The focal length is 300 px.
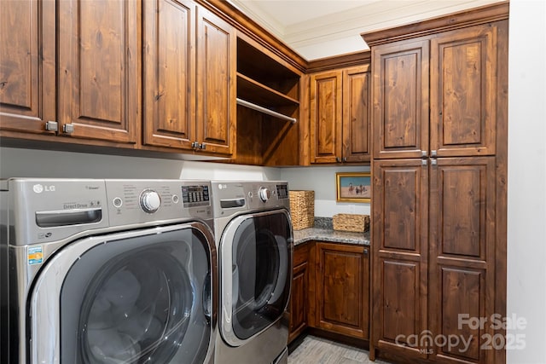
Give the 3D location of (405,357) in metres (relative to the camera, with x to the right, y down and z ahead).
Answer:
(1.05, 1.39, 2.37)

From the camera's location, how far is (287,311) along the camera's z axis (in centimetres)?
202

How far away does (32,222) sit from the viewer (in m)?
0.79

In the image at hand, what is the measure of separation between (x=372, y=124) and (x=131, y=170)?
1.82 m

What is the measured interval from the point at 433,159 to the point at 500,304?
3.51ft

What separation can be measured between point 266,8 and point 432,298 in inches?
118

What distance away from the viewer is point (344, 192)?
3.11 m

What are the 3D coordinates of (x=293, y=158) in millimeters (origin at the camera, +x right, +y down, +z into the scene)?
(210, -240, 3008)

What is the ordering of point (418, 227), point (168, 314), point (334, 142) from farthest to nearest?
point (334, 142) > point (418, 227) > point (168, 314)

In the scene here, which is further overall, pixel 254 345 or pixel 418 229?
pixel 418 229

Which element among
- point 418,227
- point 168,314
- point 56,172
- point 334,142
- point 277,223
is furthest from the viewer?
point 334,142

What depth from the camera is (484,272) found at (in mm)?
2066

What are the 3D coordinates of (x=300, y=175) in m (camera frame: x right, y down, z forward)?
(0.31, -0.08, 3.37)

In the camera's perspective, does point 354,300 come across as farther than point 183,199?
Yes

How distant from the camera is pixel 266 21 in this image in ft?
10.4

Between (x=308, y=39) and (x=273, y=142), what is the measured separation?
1278mm

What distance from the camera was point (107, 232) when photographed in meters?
0.96

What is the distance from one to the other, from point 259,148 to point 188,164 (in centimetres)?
97

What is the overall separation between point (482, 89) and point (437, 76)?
31 cm

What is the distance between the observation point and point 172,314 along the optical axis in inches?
47.9

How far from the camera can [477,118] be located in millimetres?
2090

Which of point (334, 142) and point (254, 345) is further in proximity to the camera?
point (334, 142)

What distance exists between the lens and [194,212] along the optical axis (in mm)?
1281
